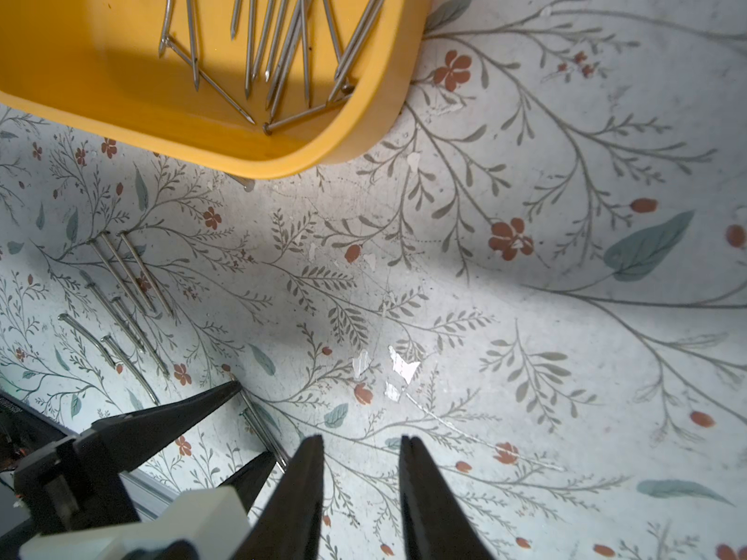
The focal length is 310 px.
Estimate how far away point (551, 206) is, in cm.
14.0
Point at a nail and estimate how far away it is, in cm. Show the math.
Pixel: (121, 234)
Edges: (121, 231), (174, 316)
Size in pixels = sqrt((174 - 121)^2 + (316 - 231)^2) = 100 px
Real size ≈ 7.4 cm
Depth = focal length * real size / size in pixels = 310 * 7.4 / 100 = 22.9 cm
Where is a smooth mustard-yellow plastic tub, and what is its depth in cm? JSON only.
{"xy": [65, 59], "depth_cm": 19.7}
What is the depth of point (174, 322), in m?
0.246
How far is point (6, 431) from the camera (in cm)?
35.5
